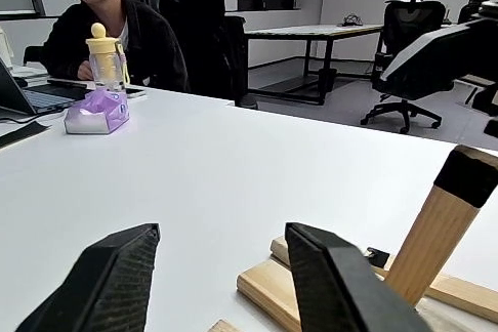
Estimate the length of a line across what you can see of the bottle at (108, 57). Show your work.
Real size ≈ 8.7 cm
Edge pixels: (90, 61), (124, 55)
Apparent size = sqrt((124 - 90)^2 + (61 - 55)^2) = 35 px
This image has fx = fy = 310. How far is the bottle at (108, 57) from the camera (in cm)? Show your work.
Distance = focal length * real size / apparent size = 310 * 8.7 / 35 = 77.1 cm
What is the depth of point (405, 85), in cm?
15.7
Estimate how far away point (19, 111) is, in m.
0.779
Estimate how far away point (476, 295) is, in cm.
24.2
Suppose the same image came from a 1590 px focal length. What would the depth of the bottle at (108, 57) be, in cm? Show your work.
Distance = focal length * real size / apparent size = 1590 * 8.7 / 35 = 395.2 cm
